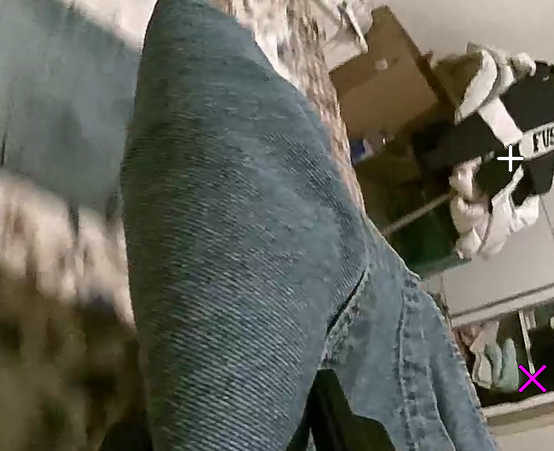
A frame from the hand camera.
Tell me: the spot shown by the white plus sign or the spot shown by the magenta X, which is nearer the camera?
the spot shown by the white plus sign
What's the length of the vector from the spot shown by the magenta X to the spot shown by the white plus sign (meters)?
1.43 meters
